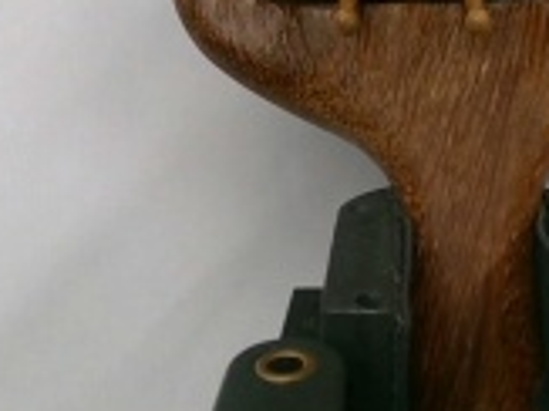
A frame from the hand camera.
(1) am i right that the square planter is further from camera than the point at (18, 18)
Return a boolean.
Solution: No square planter in view, so I can't say.
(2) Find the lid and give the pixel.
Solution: I can't spot any lid.
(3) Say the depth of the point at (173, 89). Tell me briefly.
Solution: 156 mm.
